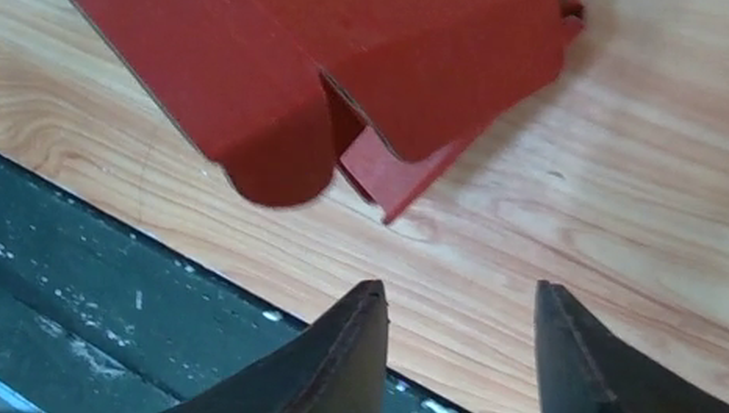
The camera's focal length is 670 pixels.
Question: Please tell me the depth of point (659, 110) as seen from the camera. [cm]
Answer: 17.5 cm

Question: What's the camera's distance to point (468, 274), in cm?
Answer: 21.8 cm

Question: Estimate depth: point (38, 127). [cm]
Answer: 31.4 cm

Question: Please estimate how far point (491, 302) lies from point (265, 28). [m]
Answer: 0.134 m

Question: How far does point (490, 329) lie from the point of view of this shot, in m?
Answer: 0.218 m

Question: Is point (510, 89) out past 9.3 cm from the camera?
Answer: yes

